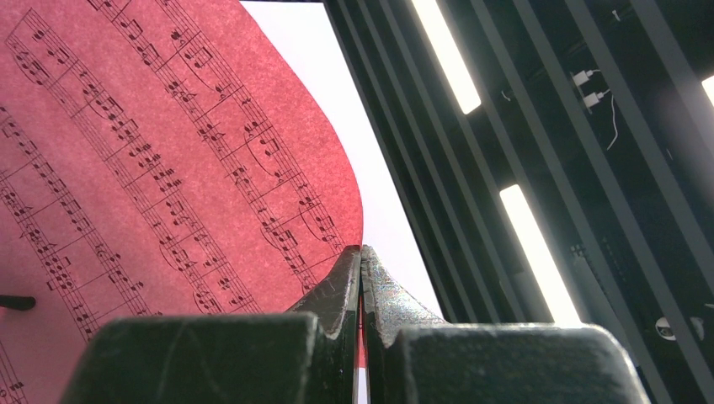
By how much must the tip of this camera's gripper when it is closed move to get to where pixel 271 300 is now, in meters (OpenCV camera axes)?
(-0.039, 0.015, 0.012)

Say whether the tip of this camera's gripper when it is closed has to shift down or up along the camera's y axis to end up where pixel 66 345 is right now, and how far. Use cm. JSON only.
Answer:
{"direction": "down", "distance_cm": 3.7}

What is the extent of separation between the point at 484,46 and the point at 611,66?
0.49 metres

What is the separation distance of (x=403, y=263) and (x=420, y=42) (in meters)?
1.28

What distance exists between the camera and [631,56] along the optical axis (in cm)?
109.3

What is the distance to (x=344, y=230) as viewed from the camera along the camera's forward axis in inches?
5.91

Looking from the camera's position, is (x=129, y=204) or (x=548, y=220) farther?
(x=548, y=220)

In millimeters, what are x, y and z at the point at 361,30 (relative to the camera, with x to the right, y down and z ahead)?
(-13, -948, 1959)

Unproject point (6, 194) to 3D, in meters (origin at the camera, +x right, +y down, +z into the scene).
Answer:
(-0.163, -0.006, 0.164)

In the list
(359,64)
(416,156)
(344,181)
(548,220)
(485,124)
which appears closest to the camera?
(344,181)

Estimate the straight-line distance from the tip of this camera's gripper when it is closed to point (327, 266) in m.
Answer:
0.01

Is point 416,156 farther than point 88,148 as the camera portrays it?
Yes

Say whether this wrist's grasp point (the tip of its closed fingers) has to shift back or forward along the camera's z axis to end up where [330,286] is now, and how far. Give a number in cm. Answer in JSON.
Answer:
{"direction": "back", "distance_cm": 5.1}

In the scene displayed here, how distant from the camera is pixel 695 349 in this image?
1.08 metres

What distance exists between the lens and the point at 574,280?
53.34 inches

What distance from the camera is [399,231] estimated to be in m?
0.84

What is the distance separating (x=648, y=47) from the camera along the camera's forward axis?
1.06 m

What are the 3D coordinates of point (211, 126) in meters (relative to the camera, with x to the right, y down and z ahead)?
(-0.063, -0.033, 0.151)

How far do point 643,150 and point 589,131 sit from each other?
0.17 metres

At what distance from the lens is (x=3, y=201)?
165 mm

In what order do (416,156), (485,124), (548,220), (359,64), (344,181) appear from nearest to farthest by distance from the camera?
(344,181) < (548,220) < (485,124) < (416,156) < (359,64)

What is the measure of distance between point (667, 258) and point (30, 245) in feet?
4.74

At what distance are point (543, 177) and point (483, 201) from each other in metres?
0.28

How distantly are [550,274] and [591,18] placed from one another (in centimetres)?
89.6

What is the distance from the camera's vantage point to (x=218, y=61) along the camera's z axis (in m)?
0.14

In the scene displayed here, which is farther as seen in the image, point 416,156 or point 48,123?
point 416,156

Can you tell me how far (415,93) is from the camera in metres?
1.76
